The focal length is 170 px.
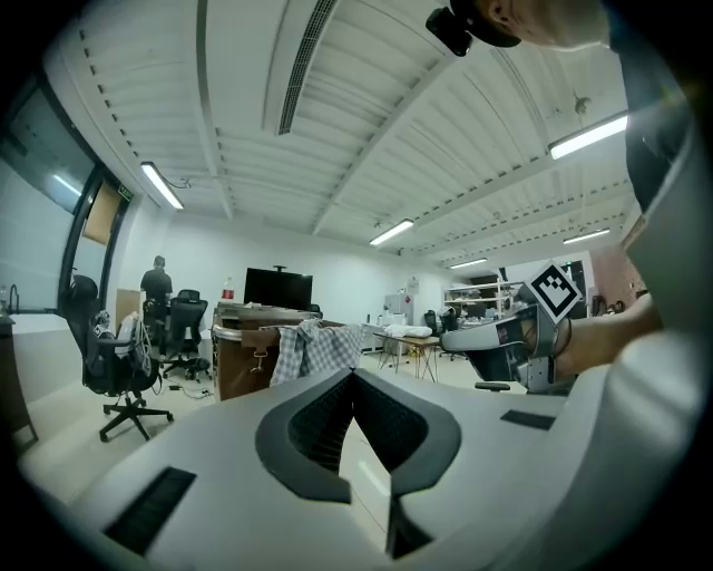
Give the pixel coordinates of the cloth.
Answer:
(312, 347)

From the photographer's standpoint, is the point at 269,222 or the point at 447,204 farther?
the point at 269,222

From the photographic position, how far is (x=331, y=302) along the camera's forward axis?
3.76 meters

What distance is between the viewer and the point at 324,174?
2178mm

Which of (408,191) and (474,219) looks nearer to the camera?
(408,191)

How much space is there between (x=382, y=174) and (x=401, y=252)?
2978 millimetres

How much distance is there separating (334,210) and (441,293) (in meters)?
4.07

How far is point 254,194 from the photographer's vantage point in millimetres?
2556

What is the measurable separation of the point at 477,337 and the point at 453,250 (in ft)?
18.05

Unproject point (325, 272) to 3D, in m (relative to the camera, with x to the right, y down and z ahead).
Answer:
(-0.667, -0.240, 3.822)

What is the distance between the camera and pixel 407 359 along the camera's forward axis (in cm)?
340.5

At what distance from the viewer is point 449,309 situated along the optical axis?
3.47 metres

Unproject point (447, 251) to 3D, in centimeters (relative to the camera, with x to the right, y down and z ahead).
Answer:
(283.8, -97.1, 473.3)

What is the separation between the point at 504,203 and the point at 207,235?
18.861 feet

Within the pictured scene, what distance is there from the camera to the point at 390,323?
11.292 feet

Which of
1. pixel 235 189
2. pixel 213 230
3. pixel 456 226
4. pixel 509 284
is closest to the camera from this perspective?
pixel 235 189

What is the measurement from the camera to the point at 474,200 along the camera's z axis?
2196 millimetres

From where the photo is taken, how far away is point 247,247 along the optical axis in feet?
10.24
